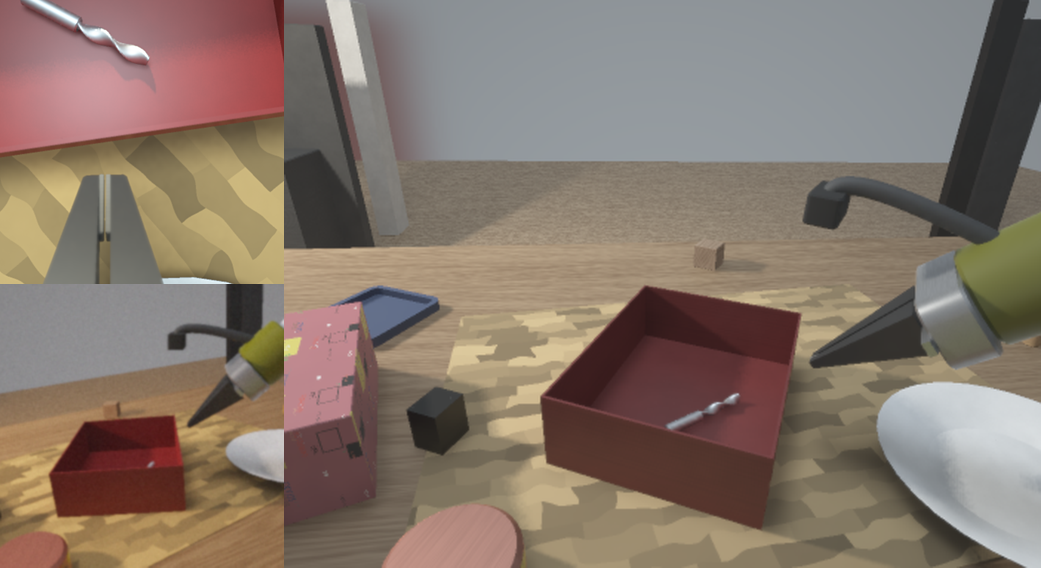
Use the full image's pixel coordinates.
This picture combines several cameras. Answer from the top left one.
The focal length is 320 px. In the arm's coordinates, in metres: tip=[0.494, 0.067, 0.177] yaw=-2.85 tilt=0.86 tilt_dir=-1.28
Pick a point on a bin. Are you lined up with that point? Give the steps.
Bin: pixel (72, 84)
Spot straight below the gripper: (109, 166)
Gap right in the image ≈ -0.023 m
Gap up in the image ≈ 0.054 m
Image right, in the arm's axes = (cos(yaw), sin(yaw)) = (cos(-2.85), sin(-2.85)) = (-0.958, -0.287)
Image up, in the arm's axes = (-sin(yaw), cos(yaw)) = (0.287, -0.958)
Move = gap right × image right + gap up × image up = -0.023 × (-0.958, -0.287) + 0.054 × (0.287, -0.958) = (0.038, -0.045) m
Target = tip + move = (0.494, 0.067) + (0.038, -0.045) = (0.532, 0.022) m
Distance to move = √(0.038² + (-0.045)²) = 0.059 m
Lined up (within 0.02 m)? 0.059 ≥ 0.02, so no
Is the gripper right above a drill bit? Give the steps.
Drill bit: pixel (77, 25)
Spot straight below the gripper: (109, 166)
Gap right in the image ≈ -0.018 m
Gap up in the image ≈ 0.089 m
Image right, in the arm's axes = (cos(yaw), sin(yaw)) = (cos(-2.85), sin(-2.85)) = (-0.958, -0.287)
Image up, in the arm's axes = (-sin(yaw), cos(yaw)) = (0.287, -0.958)
Move = gap right × image right + gap up × image up = -0.018 × (-0.958, -0.287) + 0.089 × (0.287, -0.958) = (0.043, -0.080) m
Target = tip + move = (0.494, 0.067) + (0.043, -0.080) = (0.537, -0.013) m
Distance to move = √(0.043² + (-0.080)²) = 0.091 m
Lined up (within 0.02 m)? 0.091 ≥ 0.02, so no
